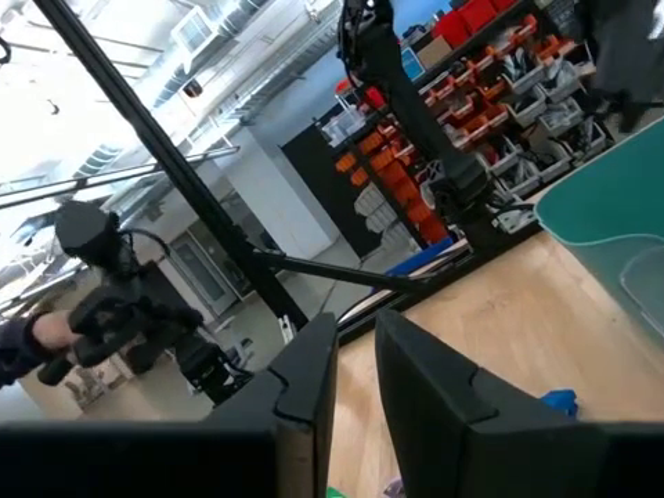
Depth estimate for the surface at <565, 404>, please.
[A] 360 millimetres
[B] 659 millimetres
[A] 360 millimetres

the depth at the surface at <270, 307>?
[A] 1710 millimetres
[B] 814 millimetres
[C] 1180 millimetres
[B] 814 millimetres

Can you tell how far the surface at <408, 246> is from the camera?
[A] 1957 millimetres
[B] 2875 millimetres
[B] 2875 millimetres

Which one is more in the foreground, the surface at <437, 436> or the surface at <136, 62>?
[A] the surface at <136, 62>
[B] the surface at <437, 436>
[B] the surface at <437, 436>

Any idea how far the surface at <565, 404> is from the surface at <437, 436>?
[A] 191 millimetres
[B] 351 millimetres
[B] 351 millimetres

